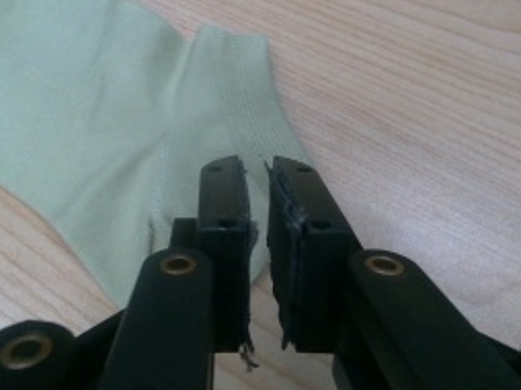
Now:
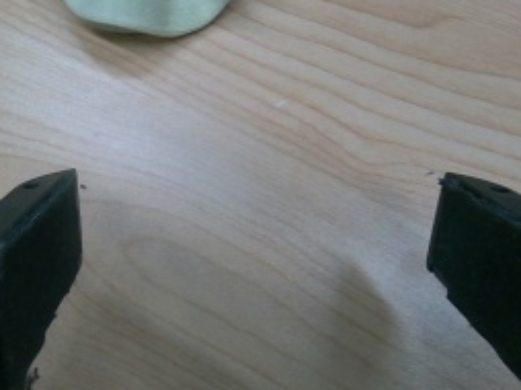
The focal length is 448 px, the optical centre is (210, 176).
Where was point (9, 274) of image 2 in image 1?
on the gripper
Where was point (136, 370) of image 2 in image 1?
out of view
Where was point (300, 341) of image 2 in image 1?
out of view
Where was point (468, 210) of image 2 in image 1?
on the gripper
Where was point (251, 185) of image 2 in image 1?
out of view
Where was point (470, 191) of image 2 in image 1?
on the gripper
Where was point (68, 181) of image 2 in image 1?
on the gripper
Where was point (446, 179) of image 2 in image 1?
on the gripper
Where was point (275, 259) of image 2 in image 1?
out of view
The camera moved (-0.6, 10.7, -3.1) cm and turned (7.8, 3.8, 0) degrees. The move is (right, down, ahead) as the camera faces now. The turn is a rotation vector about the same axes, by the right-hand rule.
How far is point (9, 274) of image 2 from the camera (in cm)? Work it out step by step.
Same point in image 1: it moves with the camera, so can't triangulate
Estimated depth ≈ 6.6 cm
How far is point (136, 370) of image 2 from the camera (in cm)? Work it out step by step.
Same point in image 1: out of view, so can't triangulate
Estimated depth ≈ 10.3 cm
